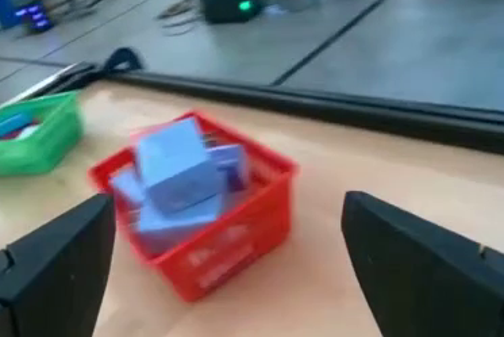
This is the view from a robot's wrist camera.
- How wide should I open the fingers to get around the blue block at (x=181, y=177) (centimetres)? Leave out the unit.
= 4.4
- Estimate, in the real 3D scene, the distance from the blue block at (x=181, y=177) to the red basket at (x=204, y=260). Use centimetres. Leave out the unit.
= 5.2
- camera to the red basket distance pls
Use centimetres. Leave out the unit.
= 26.9
